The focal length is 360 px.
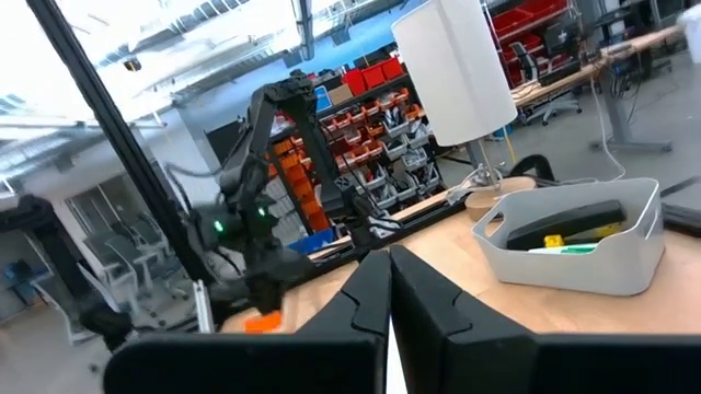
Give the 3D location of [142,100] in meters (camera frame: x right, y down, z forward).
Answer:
(-2.755, -1.307, 4.618)

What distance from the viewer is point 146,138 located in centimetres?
468.7

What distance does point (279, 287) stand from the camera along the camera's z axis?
58.3 cm

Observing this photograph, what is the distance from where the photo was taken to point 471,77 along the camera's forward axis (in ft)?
1.95

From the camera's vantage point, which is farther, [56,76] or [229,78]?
[229,78]

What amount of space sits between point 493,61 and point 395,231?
1.291 ft

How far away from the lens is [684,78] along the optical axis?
375.4 cm

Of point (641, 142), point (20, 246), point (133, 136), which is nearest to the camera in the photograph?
point (133, 136)

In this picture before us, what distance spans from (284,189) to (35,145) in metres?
3.38

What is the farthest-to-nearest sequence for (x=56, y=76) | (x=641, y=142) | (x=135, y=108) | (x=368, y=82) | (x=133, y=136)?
1. (x=135, y=108)
2. (x=56, y=76)
3. (x=641, y=142)
4. (x=368, y=82)
5. (x=133, y=136)

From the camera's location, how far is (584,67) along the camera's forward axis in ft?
7.93

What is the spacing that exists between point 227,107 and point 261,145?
4.62 metres

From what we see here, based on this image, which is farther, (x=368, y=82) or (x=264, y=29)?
(x=264, y=29)

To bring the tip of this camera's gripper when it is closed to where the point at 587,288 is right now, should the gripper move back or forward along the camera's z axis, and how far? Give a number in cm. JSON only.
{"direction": "forward", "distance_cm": 29.7}

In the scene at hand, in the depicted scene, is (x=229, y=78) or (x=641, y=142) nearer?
(x=641, y=142)

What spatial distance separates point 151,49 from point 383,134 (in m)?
3.29

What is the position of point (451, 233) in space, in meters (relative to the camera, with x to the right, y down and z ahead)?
(0.201, 0.069, 0.713)

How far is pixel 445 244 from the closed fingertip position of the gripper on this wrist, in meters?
0.61

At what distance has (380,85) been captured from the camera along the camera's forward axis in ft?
7.81

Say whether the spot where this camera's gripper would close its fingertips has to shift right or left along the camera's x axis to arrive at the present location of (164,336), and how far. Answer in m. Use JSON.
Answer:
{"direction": "left", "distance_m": 0.029}

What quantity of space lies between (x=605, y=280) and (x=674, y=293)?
60 millimetres

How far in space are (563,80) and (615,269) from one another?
2.51 m

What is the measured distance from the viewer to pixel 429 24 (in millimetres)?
579

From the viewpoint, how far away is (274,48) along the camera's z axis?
184.45 inches

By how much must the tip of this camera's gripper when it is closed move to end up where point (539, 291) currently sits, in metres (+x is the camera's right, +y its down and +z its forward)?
(0.230, 0.100, 0.341)

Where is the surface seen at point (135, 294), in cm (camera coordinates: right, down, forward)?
(-221.3, 97.6, 357.8)

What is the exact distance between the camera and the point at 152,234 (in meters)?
4.21
